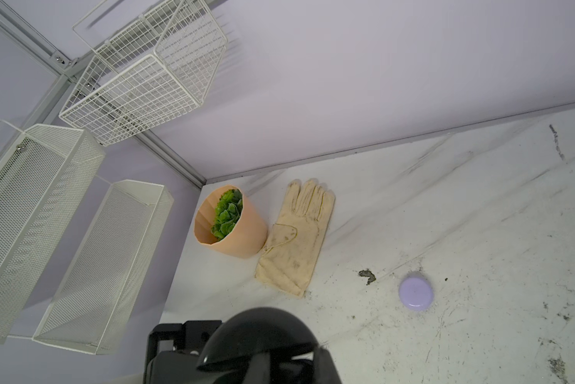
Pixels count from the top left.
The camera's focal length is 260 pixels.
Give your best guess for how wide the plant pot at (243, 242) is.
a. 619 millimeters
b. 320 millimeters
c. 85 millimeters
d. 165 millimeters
d
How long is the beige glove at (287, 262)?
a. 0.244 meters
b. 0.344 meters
a
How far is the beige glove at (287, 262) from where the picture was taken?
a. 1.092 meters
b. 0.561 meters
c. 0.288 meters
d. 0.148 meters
b
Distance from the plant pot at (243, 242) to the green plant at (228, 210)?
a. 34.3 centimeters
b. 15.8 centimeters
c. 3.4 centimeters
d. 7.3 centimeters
d
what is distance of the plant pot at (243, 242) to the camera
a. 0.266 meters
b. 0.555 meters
b
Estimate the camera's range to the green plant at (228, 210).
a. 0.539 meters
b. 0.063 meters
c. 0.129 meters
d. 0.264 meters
a
